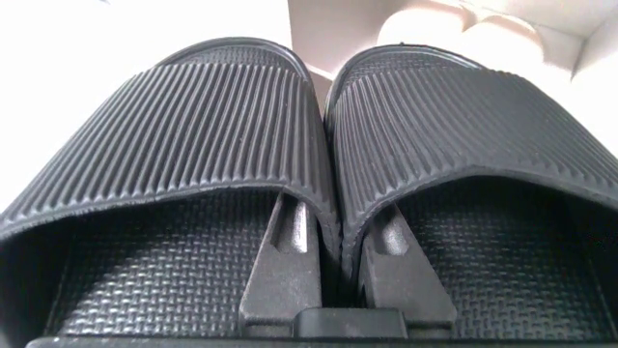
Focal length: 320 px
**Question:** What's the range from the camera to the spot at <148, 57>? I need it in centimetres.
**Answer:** 91.8 centimetres

